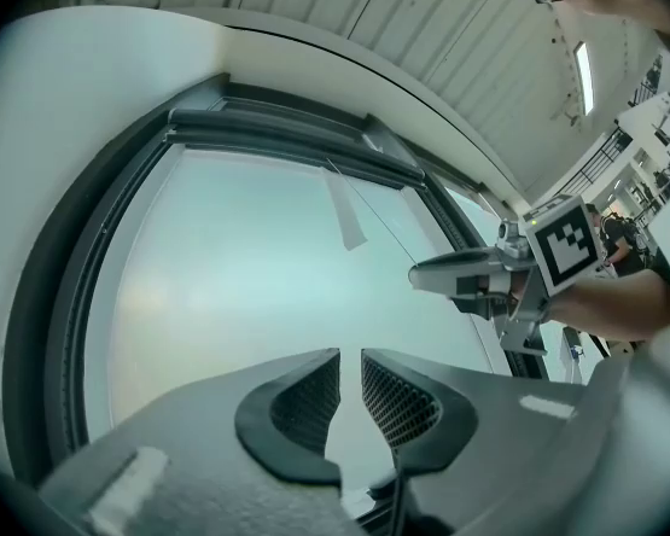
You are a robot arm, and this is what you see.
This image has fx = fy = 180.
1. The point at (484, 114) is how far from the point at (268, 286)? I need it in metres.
2.384 m
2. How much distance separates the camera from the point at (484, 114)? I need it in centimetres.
112.7 cm
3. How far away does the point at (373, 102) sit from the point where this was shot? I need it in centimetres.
87.0 cm
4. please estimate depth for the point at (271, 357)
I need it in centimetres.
22.9 cm
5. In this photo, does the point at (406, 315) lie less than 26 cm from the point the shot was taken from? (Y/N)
N
